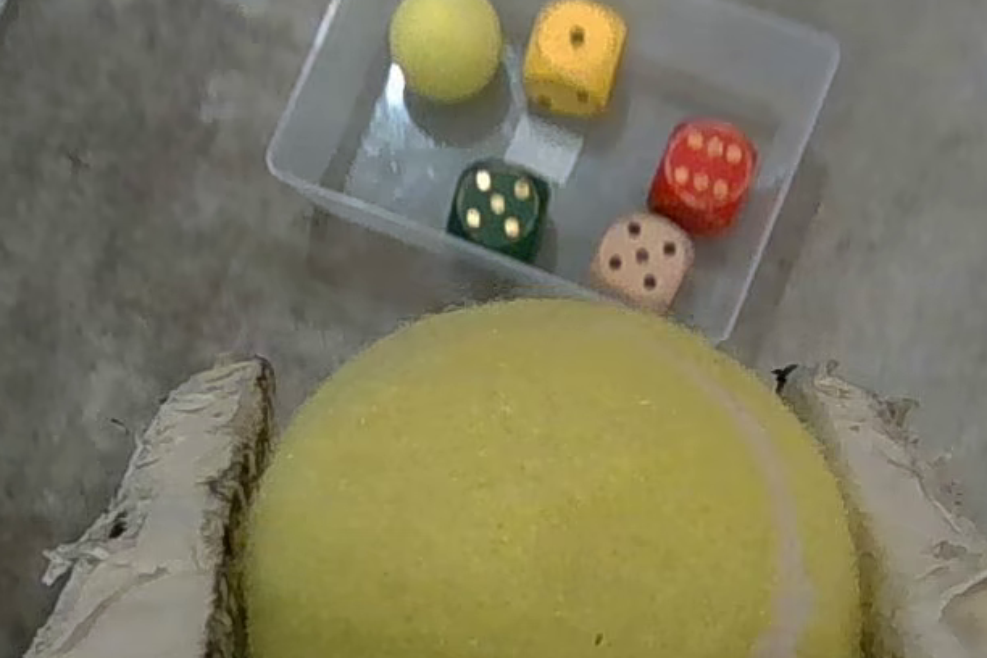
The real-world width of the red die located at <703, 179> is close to 49 mm.
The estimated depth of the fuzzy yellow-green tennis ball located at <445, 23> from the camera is 571 mm.
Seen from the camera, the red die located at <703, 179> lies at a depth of 564 mm.
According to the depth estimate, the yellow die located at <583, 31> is 573 mm from the camera.
